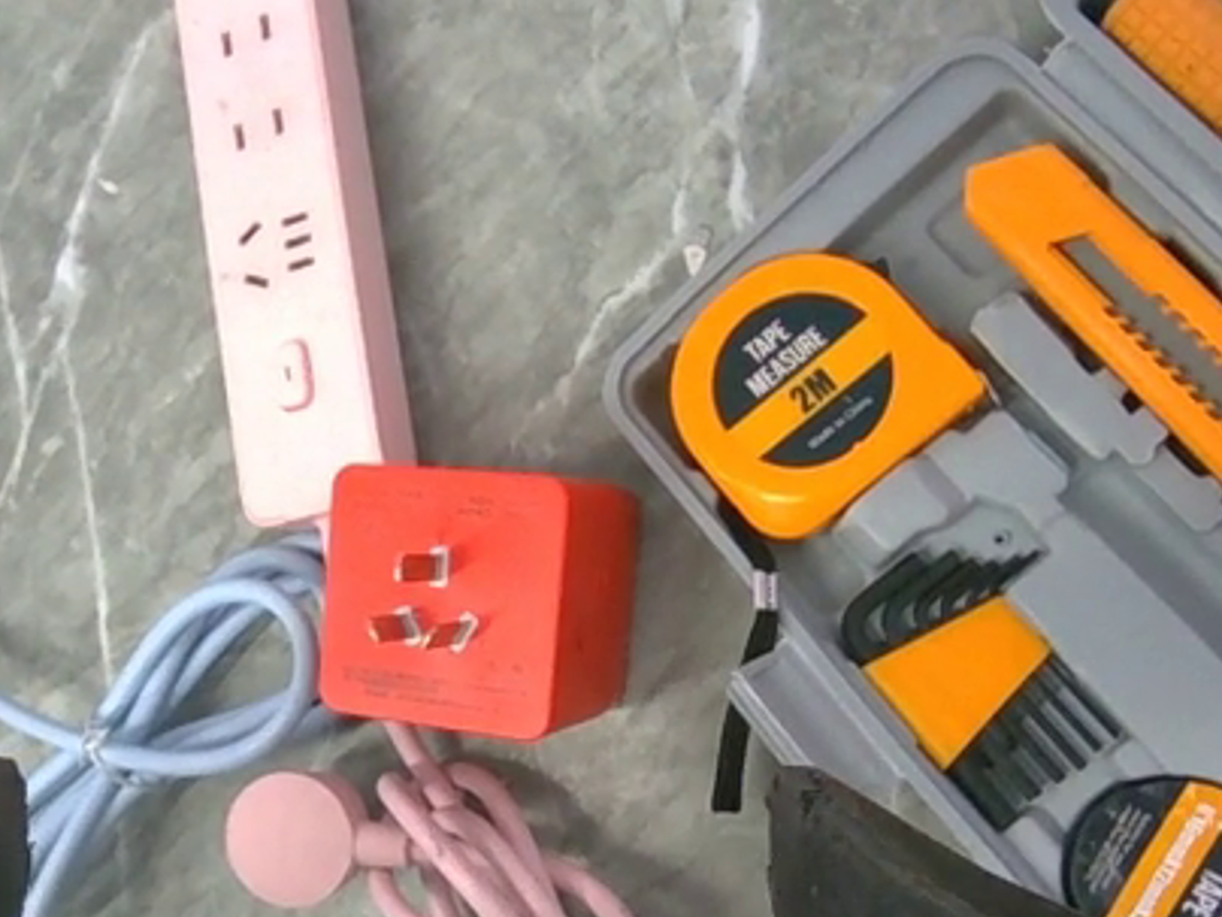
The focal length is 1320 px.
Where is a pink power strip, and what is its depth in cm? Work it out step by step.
Position in the image: (307, 322)
Edges: (204, 214), (375, 190)
Apparent span = √((375 - 204)² + (214 - 190)²) = 173 px
Physical span ≈ 4.9 cm
Distance from the camera = focal length × physical span / apparent span = 1320 × 4.9 / 173 = 37.4 cm
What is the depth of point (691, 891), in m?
0.339
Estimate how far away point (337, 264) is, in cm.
34.8
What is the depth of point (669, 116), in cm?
34.4
